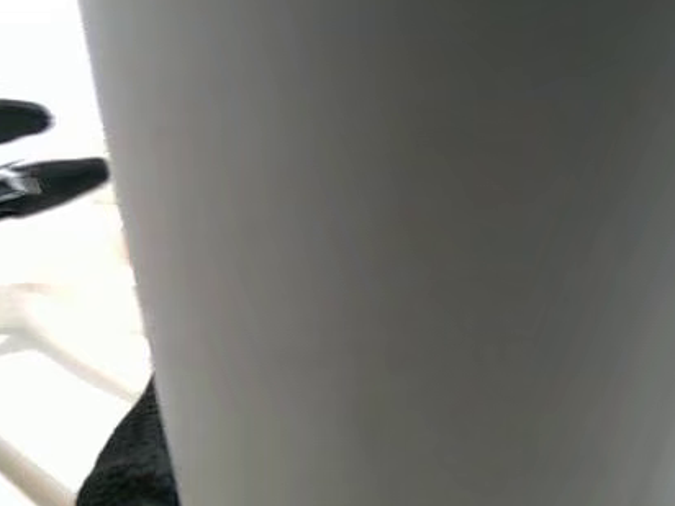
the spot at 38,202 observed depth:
36 centimeters
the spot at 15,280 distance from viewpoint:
37 centimeters
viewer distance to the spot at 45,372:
33 centimeters
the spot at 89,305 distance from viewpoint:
37 centimeters
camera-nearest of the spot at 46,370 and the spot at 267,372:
the spot at 267,372
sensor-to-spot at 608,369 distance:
5 centimeters
